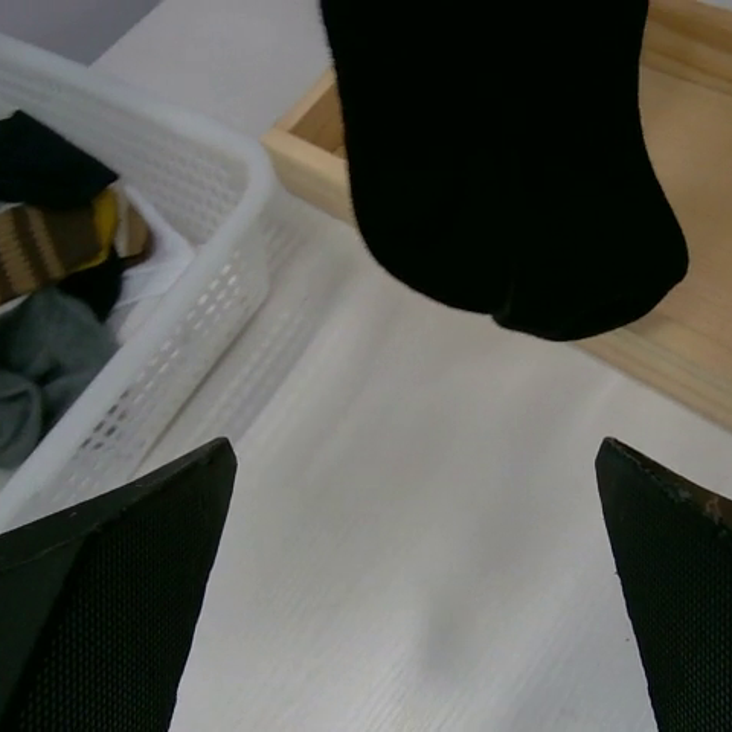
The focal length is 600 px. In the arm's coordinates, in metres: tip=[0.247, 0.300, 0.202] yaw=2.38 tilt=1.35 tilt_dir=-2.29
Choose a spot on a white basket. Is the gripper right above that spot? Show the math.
White basket: at (206, 176)
Spot straight below the gripper: (475, 570)
Gap right in the image ≈ -0.147 m
Gap up in the image ≈ 0.218 m
Image right, in the arm's axes = (cos(yaw), sin(yaw)) = (cos(2.38), sin(2.38)) = (-0.724, 0.690)
Image up, in the arm's axes = (-sin(yaw), cos(yaw)) = (-0.690, -0.724)
Move = gap right × image right + gap up × image up = -0.147 × (-0.724, 0.690) + 0.218 × (-0.690, -0.724) = (-0.044, -0.259) m
New position = tip + move = (0.247, 0.300) + (-0.044, -0.259) = (0.203, 0.041) m
Distance to move = √((-0.044)² + (-0.259)²) = 0.263 m
Lined up (within 0.02 m)? 0.263 ≥ 0.02, so no
